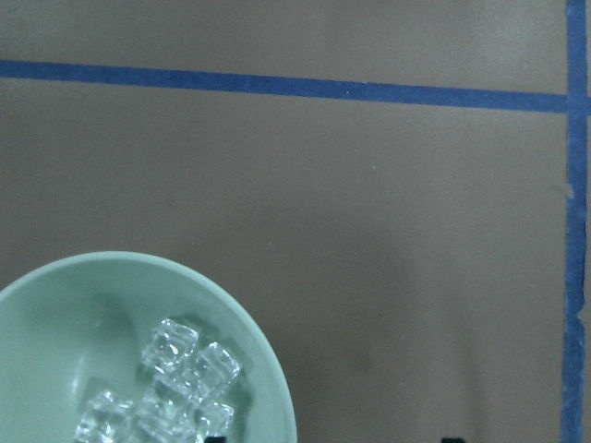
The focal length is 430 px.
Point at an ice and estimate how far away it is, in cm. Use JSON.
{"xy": [173, 341], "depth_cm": 19.7}
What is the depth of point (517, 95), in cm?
21.3
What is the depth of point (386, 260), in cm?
20.6
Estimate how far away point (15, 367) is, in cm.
17.6
